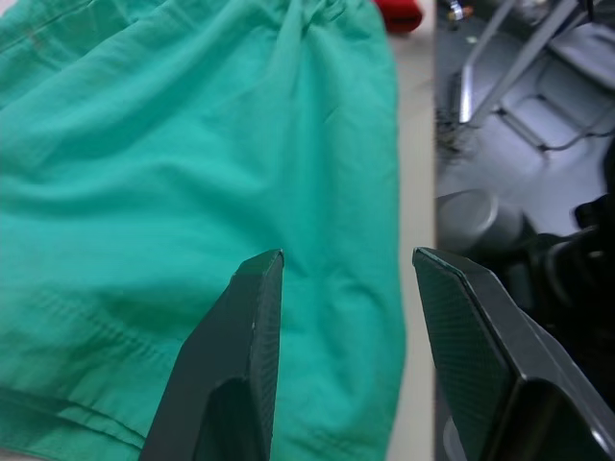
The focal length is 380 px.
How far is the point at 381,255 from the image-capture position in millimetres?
183

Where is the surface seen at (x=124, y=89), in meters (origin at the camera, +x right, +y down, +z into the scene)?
(-0.099, -0.076, 0.205)

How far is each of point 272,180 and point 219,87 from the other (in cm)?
8.2

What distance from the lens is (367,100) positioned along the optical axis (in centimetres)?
24.0

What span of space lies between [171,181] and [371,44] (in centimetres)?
18.8

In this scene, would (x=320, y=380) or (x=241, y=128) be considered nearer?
(x=320, y=380)

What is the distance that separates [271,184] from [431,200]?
10.9 cm

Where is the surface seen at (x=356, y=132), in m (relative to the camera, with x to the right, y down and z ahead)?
(0.028, -0.055, 0.215)

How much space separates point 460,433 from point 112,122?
20.2 centimetres

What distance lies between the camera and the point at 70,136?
18.7cm

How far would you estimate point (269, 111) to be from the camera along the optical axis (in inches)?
8.49

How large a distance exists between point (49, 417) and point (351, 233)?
138mm

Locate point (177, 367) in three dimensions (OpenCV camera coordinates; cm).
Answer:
(-2.1, 2.2, 6.1)

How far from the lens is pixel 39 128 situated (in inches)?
7.28

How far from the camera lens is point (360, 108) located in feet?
0.747

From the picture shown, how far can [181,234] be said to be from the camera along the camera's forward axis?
0.558 feet

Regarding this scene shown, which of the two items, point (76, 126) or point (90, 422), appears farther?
point (76, 126)

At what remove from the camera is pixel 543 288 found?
32.7 centimetres

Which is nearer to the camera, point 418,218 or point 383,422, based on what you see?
point 383,422

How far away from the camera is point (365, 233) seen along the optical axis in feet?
0.618

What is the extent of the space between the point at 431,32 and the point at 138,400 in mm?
410
